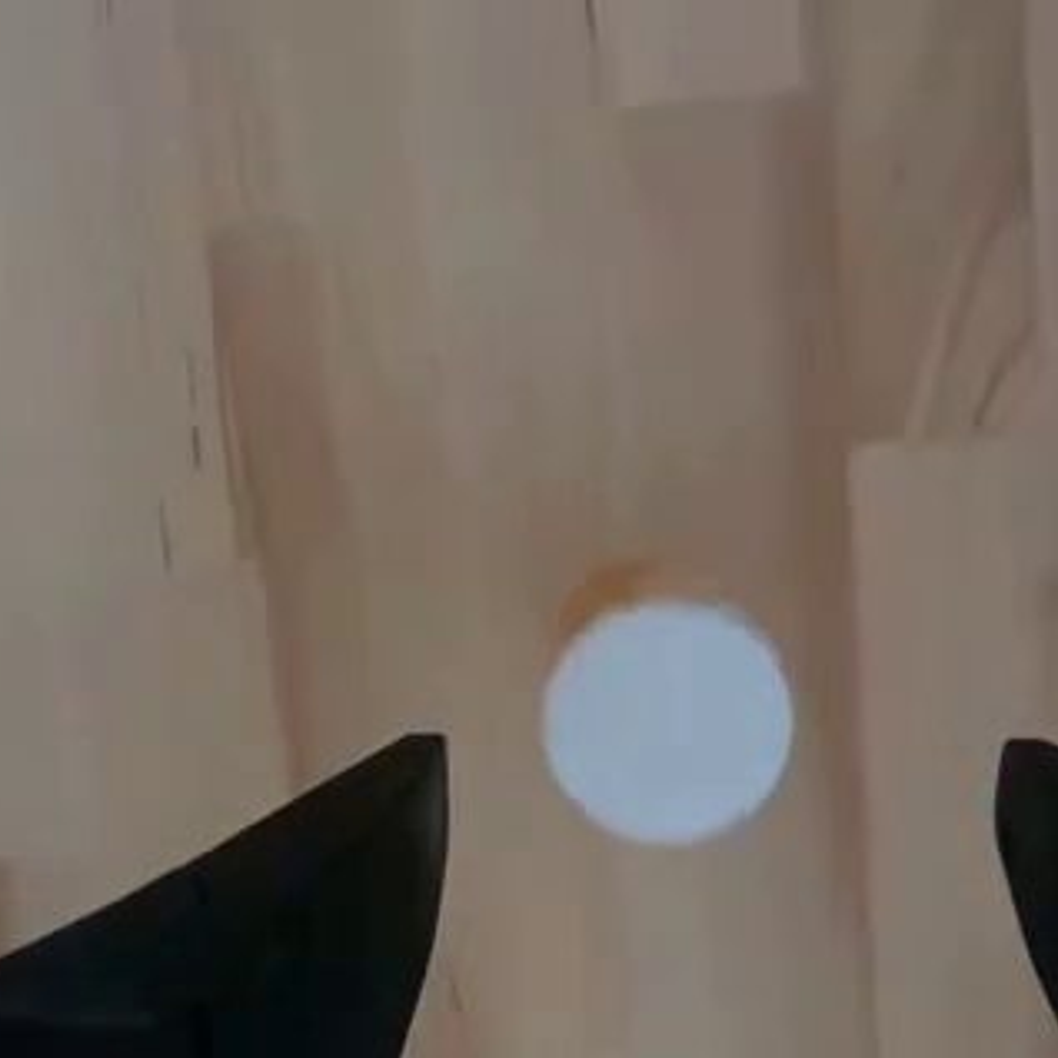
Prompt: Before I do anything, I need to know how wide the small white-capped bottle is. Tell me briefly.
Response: The real width of the small white-capped bottle is roughly 1.8 inches.

